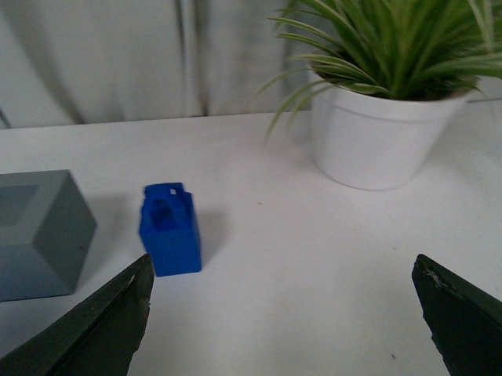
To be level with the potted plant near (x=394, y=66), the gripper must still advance 28.3 cm.
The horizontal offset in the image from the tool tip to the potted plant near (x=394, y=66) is 14.6 cm right.
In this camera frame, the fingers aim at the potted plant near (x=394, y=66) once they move up.
